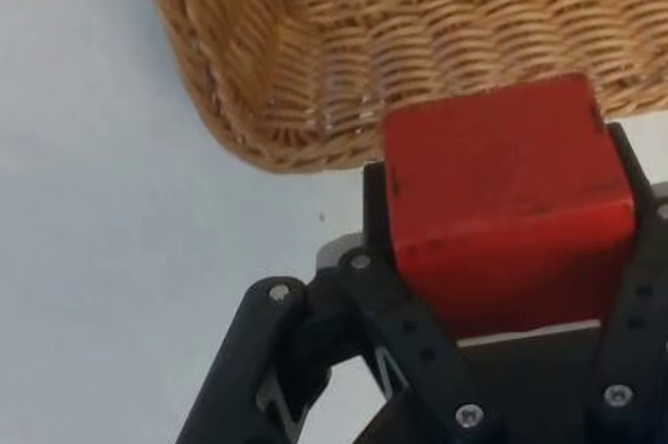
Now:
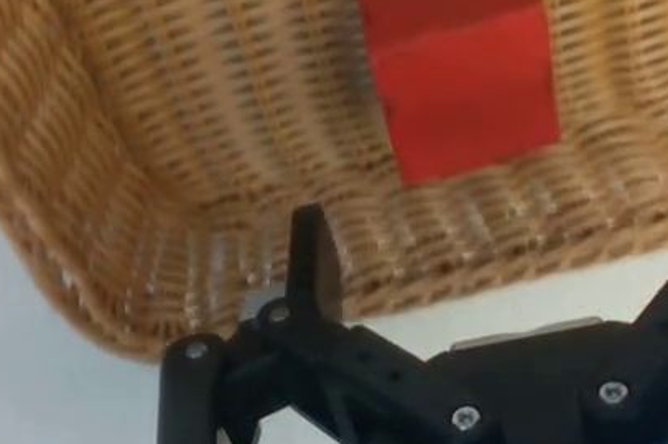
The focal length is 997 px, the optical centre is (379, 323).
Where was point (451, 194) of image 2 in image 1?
[560, 30]
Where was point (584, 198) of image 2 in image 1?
out of view
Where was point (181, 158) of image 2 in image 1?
out of view
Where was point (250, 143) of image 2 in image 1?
out of view
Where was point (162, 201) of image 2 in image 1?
[285, 17]
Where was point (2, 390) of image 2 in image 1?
[97, 207]
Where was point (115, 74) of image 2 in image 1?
out of view
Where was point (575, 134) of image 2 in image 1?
out of view
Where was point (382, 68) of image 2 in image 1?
out of view
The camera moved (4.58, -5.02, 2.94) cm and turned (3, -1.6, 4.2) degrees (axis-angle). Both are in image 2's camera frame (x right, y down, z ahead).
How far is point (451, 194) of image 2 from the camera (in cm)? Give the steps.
In image 1: (560, 30)
Lens distortion: small
Corrected for the turn = (560, 30) rotated by (-3, 1.6, -4.2) degrees = (566, 71)
Parallax in y = 71 - 194 = -123 px
Pixels from centre = 71 - 323 = -252 px
Depth = (focal length · move down - pixels from centre · move ahead) / parallax = (997 · (-5.02) - (-252) · 2.94) / (-123) = (-5004.94 - (-740.88)) / (-123) = -4264.06 / (-123) = 34.7 cm
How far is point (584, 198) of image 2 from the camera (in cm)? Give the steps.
In image 1: out of view, so can't triangulate
Depth ≈ 34.2 cm
